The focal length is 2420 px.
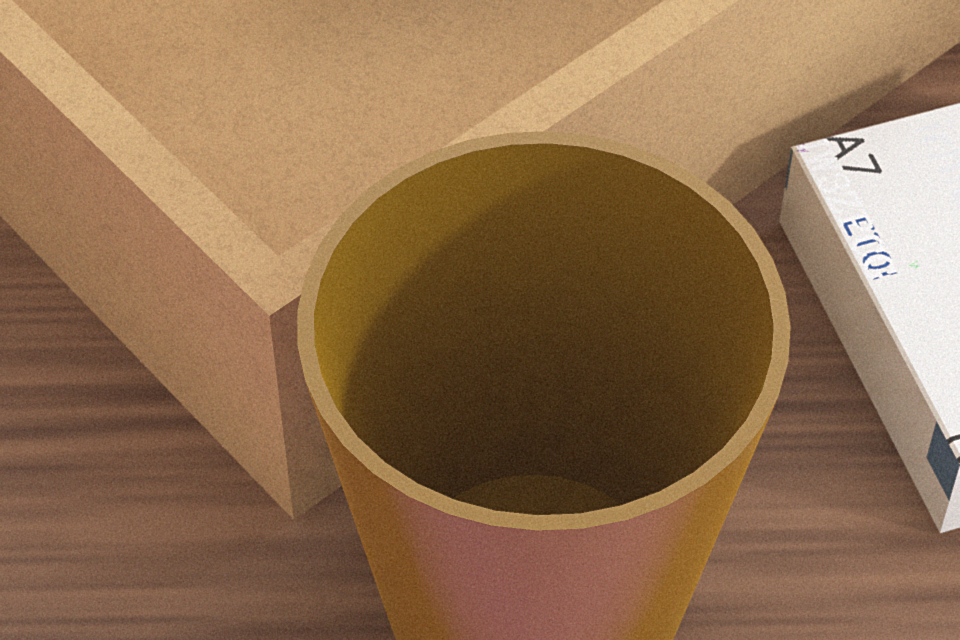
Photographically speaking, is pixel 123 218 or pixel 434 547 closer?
pixel 434 547

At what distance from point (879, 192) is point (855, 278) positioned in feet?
0.075

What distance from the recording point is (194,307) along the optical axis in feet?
1.635

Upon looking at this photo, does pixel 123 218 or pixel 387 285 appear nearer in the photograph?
pixel 387 285

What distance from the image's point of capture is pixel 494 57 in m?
0.602

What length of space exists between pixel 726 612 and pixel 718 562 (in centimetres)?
1.2

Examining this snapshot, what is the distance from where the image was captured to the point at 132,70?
1.966 ft

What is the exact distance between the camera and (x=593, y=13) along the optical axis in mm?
610

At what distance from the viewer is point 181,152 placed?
1.914 feet

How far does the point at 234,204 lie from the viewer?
0.574m

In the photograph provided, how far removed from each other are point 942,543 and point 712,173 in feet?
0.332

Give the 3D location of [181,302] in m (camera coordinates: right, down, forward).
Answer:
(-0.062, -0.004, 0.503)

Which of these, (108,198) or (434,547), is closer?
(434,547)

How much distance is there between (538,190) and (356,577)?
0.102 meters

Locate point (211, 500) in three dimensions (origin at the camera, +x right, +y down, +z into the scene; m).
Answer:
(-0.059, 0.039, 0.529)

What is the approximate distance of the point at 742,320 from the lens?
0.452 meters

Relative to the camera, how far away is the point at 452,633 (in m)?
0.461
